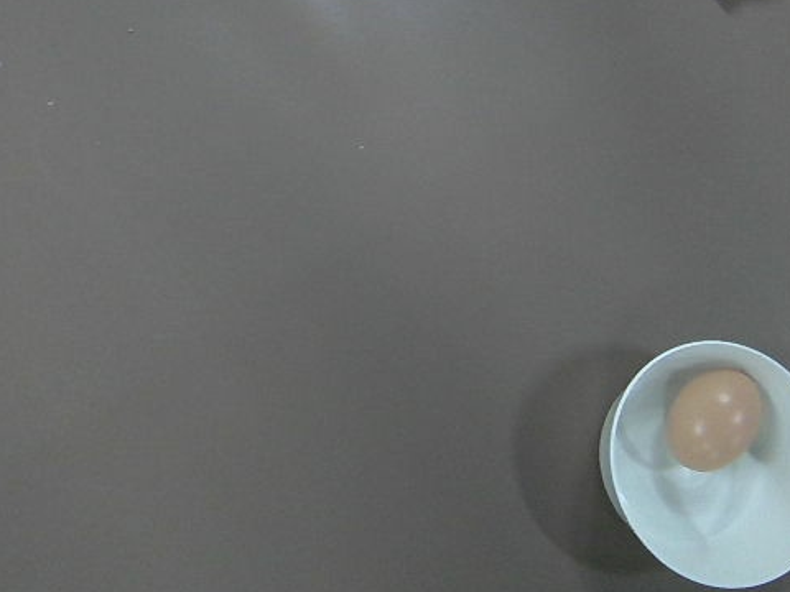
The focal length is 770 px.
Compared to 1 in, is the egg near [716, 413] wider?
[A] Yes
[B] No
[A] Yes
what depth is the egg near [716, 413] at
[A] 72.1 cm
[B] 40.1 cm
[B] 40.1 cm
